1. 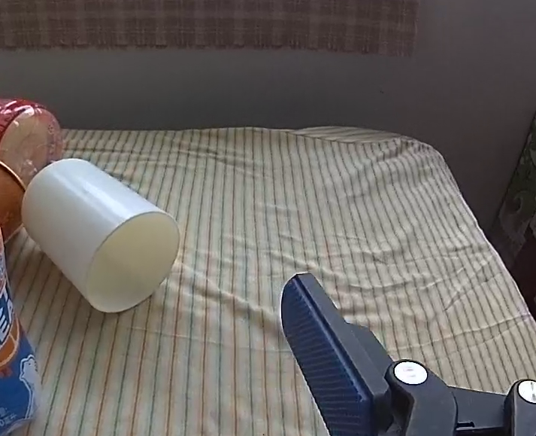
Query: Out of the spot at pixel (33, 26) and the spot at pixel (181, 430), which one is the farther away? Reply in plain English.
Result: The spot at pixel (33, 26) sits farther back.
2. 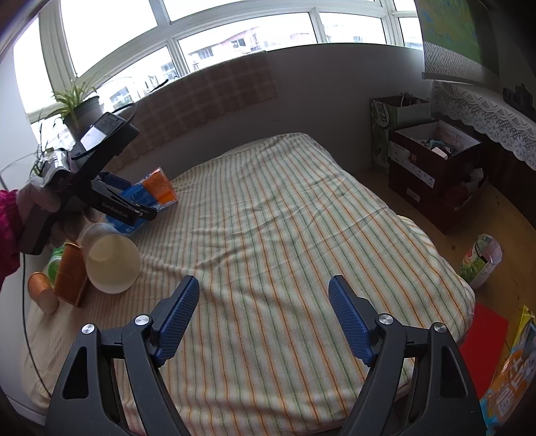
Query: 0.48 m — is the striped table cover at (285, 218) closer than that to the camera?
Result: Yep.
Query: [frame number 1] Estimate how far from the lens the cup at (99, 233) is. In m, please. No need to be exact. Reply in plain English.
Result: Roughly 0.24 m.
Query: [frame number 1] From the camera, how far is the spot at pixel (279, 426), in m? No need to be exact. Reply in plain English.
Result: Roughly 0.24 m.
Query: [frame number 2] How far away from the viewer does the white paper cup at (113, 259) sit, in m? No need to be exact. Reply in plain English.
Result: Its depth is about 0.18 m.
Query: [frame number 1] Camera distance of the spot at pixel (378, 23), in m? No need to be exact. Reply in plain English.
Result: About 0.54 m from the camera.
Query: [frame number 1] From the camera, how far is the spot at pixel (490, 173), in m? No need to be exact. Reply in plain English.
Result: The depth is 0.74 m.
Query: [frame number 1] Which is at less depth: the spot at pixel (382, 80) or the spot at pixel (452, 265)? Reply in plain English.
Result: The spot at pixel (452, 265) is nearer the lens.
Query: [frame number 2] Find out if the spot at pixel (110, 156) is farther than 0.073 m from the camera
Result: Yep.
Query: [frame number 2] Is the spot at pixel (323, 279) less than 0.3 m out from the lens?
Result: Yep.
